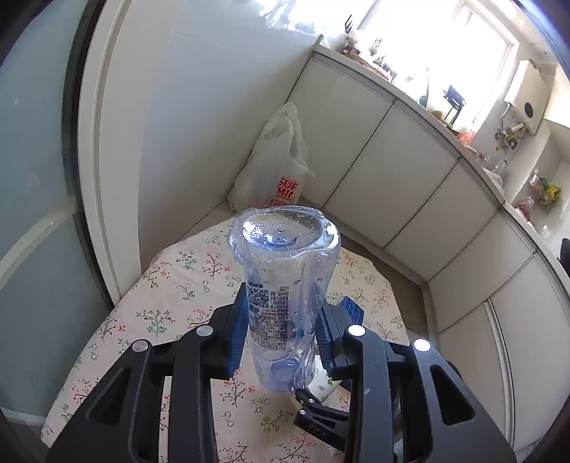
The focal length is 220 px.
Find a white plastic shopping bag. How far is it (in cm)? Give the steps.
Position in the image: (271, 179)
Edge pixels: (252, 150), (303, 178)
Span in pixels = sqrt((303 - 252)^2 + (178 - 150)^2) = 58 px
Real span: about 23.3 cm
Distance from the camera = focal length * real span / span in pixels = 220 * 23.3 / 58 = 88.4 cm
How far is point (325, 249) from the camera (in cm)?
7.7
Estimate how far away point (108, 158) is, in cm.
13.8
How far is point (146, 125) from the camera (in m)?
0.29
